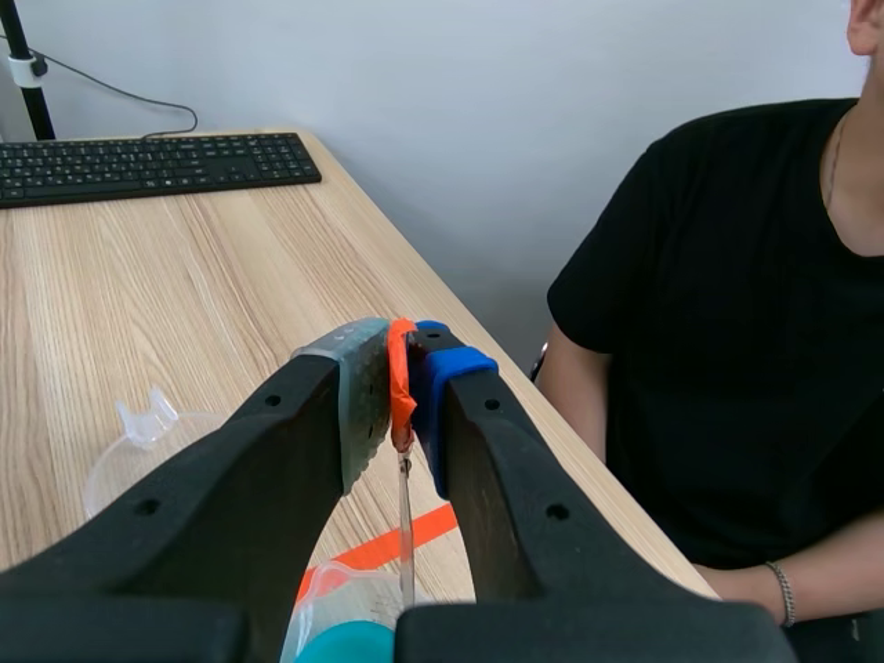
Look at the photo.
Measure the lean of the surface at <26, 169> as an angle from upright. 87°
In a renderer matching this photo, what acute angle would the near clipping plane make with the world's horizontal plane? 48°
